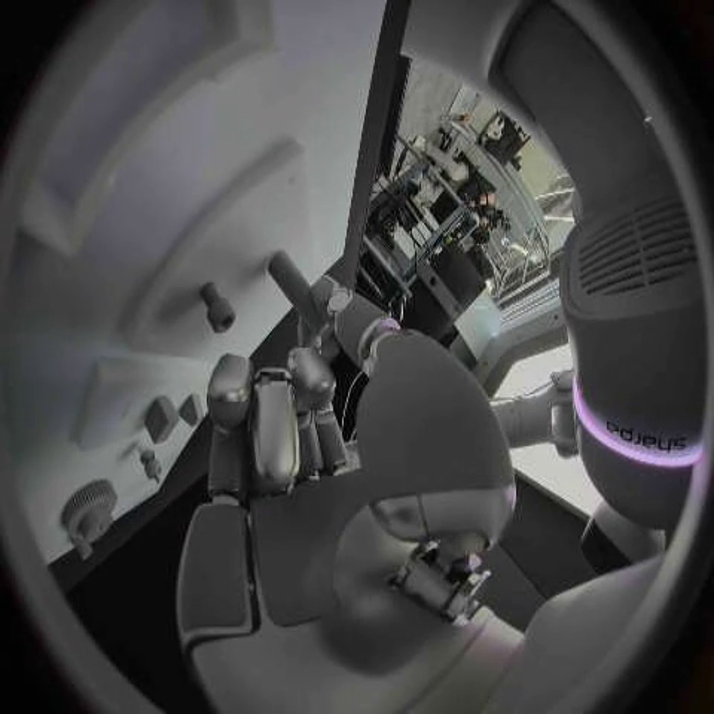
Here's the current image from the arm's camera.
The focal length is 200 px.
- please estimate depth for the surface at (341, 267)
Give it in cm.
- approx. 26.6 centimetres
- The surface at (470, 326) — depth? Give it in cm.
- approx. 343.6 centimetres
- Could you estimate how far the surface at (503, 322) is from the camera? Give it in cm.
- approx. 317.5 centimetres
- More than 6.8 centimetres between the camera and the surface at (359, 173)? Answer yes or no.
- yes
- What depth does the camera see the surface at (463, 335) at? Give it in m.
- approx. 3.498 metres
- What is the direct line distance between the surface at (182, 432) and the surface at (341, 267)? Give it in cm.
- approx. 25.9 centimetres
